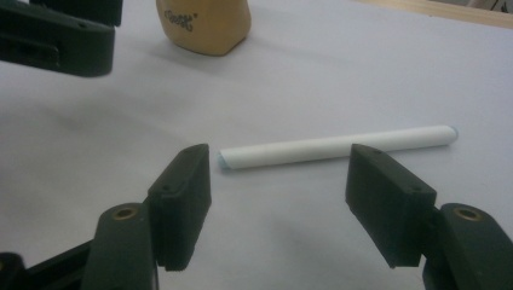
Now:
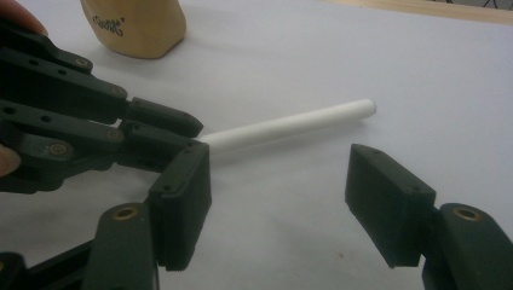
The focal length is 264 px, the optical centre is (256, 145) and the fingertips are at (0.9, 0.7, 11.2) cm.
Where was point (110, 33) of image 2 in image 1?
[180, 28]
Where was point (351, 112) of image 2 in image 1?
[425, 138]
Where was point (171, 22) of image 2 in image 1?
[237, 20]
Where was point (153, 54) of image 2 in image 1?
[216, 51]
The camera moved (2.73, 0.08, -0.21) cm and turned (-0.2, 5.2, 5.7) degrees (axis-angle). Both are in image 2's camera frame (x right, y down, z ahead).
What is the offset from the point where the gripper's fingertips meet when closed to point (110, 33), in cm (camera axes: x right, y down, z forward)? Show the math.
Match in image 1: (180, 28)
Lens distortion: small
With the camera's turn undone = (180, 28) rotated by (0.2, -5.2, -5.7) degrees = (141, 33)
Parallax in x = 141 - 110 = 31 px
Pixels from centre = 141 - 256 = -115 px
Depth = (focal length · move right - pixels from centre · move ahead) / parallax = (264 · 2.73 - (-115) · (-0.21)) / 31 = (720.72 - 24.15) / 31 = 696.57 / 31 = 22.5 cm
Right of the camera ≈ -12.5 cm
Down from the camera ≈ -9.7 cm
From the fingertips = (right, down, depth) - fingertips = (-12.5, -9.7, 22.5) - (0.9, 0.7, 11.2) = (-13.4, -10.4, 11.3) cm
Between the fingers? no
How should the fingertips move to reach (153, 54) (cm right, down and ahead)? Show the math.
Match in image 1: (216, 51)
Lens distortion: small
With the camera's turn undone = (216, 51) rotated by (0.2, -5.2, -5.7) degrees = (182, 54)
Parallax in x = 182 - 153 = 29 px
Pixels from centre = 182 - 256 = -74 px
Depth = (focal length · move right - pixels from centre · move ahead) / parallax = (264 · 2.73 - (-74) · (-0.21)) / 29 = (720.72 - 15.54) / 29 = 705.18 / 29 = 24.3 cm
Right of the camera = (x - centre x) · depth / focal length = (153 - 256) · 24.3 / 264 = -9.5 cm
Down from the camera = (y - centre y) · depth / focal length = (54 - 145) · 24.3 / 264 = -8.4 cm
From the fingertips = (right, down, depth) - fingertips = (-9.5, -8.4, 24.3) - (0.9, 0.7, 11.2) = (-10.4, -9.1, 13.1) cm
Between the fingers? no
